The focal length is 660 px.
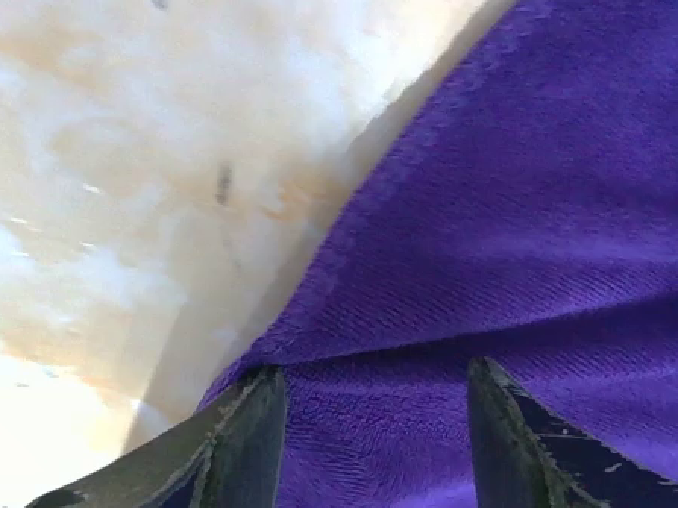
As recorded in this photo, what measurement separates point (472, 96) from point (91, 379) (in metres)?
0.100

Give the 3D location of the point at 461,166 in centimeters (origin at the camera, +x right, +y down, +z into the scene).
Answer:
(2.5, -1.8, 13.5)

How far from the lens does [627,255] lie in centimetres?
15.0

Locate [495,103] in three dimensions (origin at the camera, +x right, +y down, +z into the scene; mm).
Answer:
(31, -30, 130)

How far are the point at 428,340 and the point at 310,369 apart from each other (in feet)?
0.092

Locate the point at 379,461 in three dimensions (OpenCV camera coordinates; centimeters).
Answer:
(1.1, 5.3, 16.5)

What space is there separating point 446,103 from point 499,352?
6.2 cm

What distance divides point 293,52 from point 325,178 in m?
0.025

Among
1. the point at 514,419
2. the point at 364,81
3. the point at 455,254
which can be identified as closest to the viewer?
the point at 514,419

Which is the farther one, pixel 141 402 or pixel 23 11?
pixel 141 402

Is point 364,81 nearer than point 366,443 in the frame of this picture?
Yes

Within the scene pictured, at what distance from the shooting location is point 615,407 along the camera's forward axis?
0.175 metres

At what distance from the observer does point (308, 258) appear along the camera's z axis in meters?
0.139

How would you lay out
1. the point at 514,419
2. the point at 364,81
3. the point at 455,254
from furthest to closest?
the point at 455,254, the point at 364,81, the point at 514,419

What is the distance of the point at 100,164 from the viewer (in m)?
0.122

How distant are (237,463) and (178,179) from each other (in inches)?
2.20

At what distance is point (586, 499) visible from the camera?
0.230 ft

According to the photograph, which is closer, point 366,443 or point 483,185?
point 483,185

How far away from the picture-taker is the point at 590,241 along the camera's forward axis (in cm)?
14.6

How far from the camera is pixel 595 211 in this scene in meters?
0.143

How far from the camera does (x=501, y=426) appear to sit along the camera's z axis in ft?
0.341

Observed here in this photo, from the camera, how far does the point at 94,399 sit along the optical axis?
14.6cm
